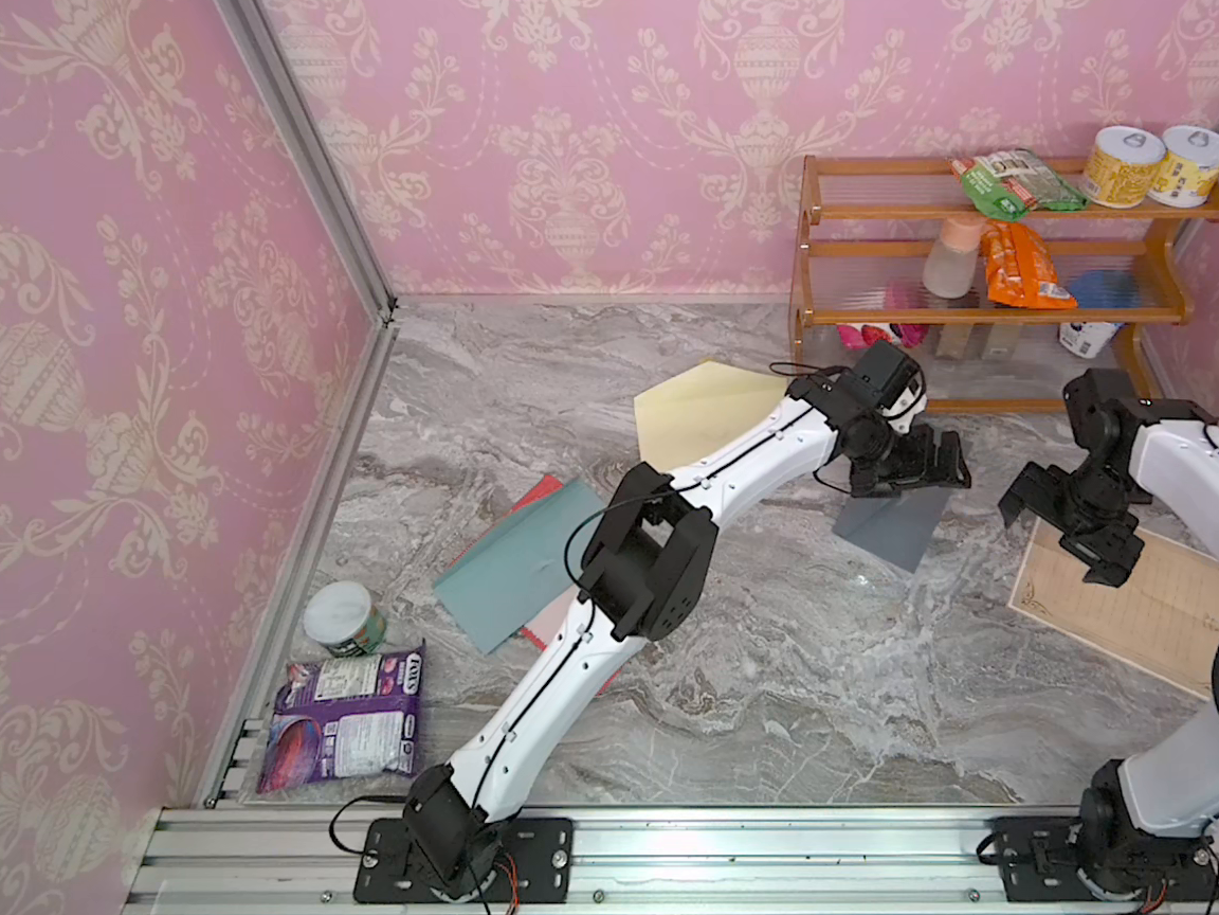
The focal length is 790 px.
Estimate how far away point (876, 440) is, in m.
0.851
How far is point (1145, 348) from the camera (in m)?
1.230
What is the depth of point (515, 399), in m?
1.110
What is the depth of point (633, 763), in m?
0.816
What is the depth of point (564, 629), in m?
0.666
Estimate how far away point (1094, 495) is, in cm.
74.7
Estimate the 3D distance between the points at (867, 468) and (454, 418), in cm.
57.7
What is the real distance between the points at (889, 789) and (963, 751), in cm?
8.9
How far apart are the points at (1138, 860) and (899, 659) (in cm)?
27.4
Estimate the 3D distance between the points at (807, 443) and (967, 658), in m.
0.360
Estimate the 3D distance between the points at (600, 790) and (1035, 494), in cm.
54.2
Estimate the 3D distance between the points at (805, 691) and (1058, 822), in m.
0.270
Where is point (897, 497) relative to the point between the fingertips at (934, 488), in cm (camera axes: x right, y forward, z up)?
-4.0, 2.2, -1.4
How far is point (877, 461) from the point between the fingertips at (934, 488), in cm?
13.8
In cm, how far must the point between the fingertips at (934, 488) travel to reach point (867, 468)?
13.9
